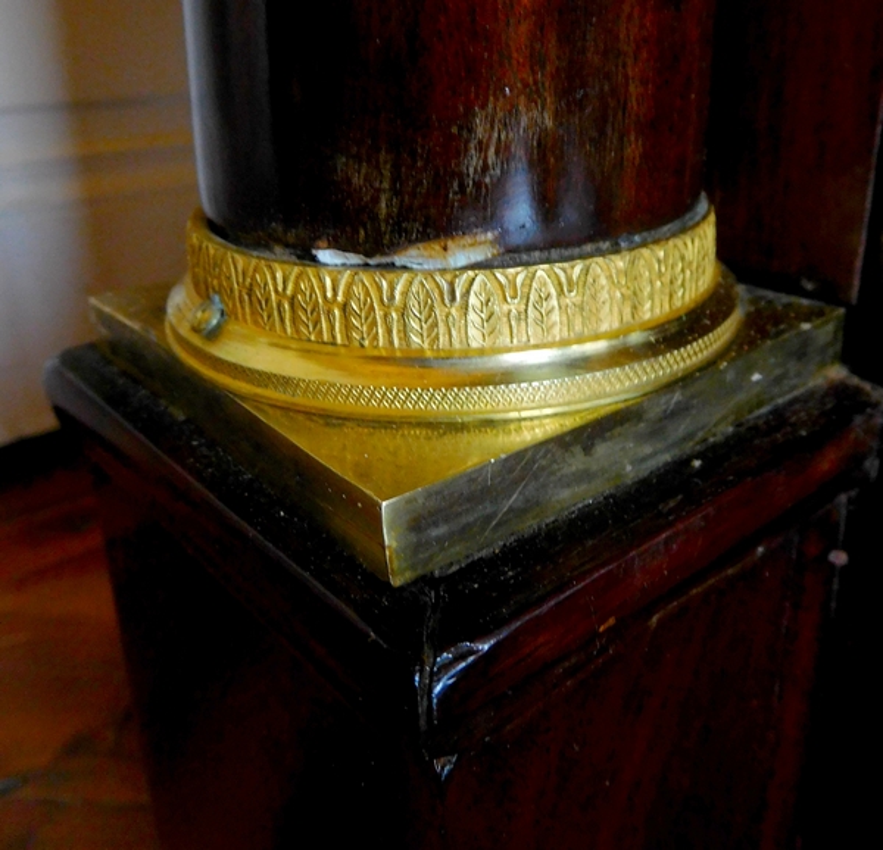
In this image, the depth of the gilded brass ring near column 464, row 374 is roughly 22.3 cm.
Relative to the camera, the square plinth near column 470, row 463 sits at a depth of 21.1 cm.
The camera is separated from the spot at pixel column 726, row 86 by 27.8 cm.
